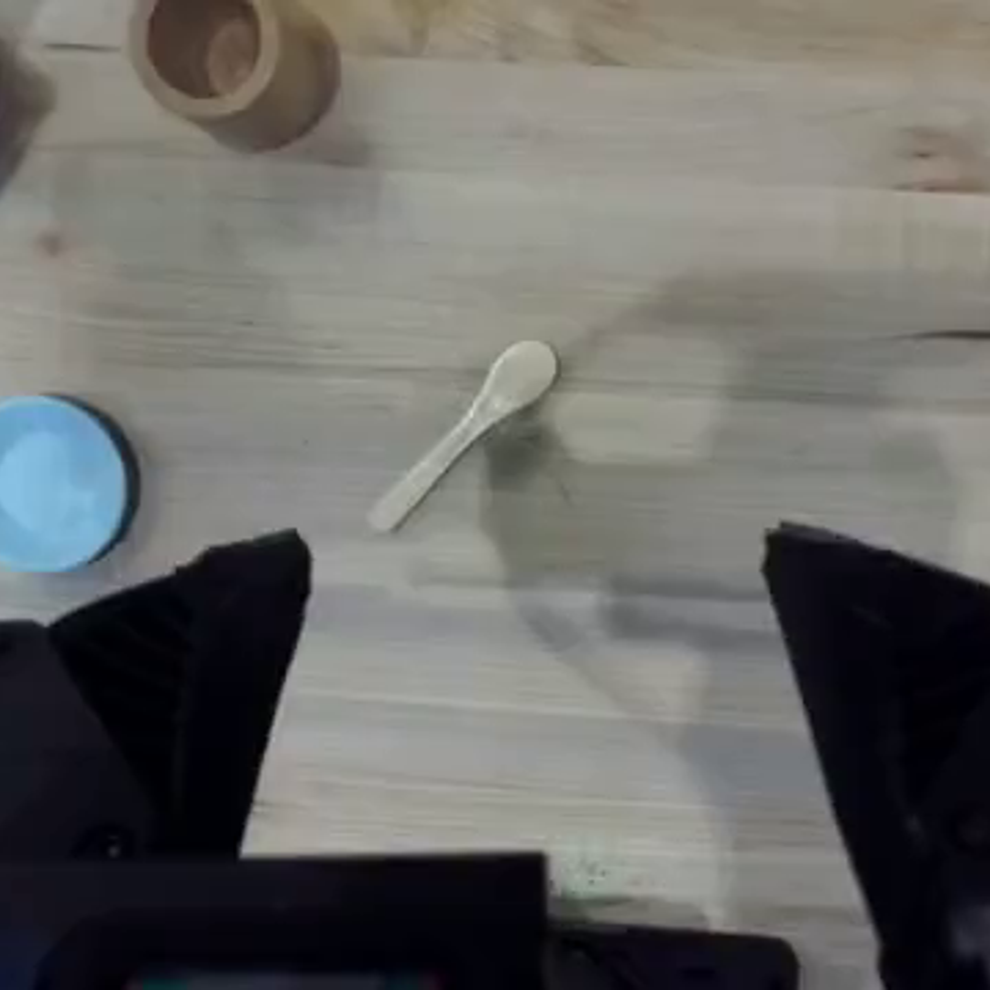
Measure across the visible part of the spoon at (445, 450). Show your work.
Physical size ≈ 11.1 cm
Opposite edges: (371, 525), (550, 347)
Size in pixels = √((550 − 371)² + (525 − 347)²) = 252 px
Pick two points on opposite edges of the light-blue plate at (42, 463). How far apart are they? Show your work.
Physical size ≈ 7.7 cm
Opposite edges: (44, 397), (44, 570)
Size in pixels = 570 − 397 = 173 px
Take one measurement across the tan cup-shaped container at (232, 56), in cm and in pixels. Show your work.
Physical size ≈ 8.1 cm
Opposite edges: (141, 75), (336, 75)
Size in pixels = 336 − 141 = 195 px
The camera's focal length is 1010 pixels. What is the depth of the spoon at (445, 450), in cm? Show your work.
Distance from the camera = focal length × physical size ÷ size in pixels = 1010 × 11.1 ÷ 252 = 44.5 cm
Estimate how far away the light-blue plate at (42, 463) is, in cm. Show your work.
Distance from the camera = focal length × physical size ÷ size in pixels = 1010 × 7.7 ÷ 173 = 45.0 cm
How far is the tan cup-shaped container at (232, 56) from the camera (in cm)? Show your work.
Distance from the camera = focal length × physical size ÷ size in pixels = 1010 × 8.1 ÷ 195 = 42.0 cm
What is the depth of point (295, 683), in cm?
45.7
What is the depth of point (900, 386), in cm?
42.9
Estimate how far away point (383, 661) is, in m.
0.46
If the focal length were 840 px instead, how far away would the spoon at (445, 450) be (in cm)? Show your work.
Distance from the camera = focal length × physical size ÷ size in pixels = 840 × 11.1 ÷ 252 = 37.0 cm
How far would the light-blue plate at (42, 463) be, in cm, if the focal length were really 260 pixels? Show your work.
Distance from the camera = focal length × physical size ÷ size in pixels = 260 × 7.7 ÷ 173 = 11.6 cm
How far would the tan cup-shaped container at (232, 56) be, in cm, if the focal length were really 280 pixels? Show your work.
Distance from the camera = focal length × physical size ÷ size in pixels = 280 × 8.1 ÷ 195 = 11.6 cm
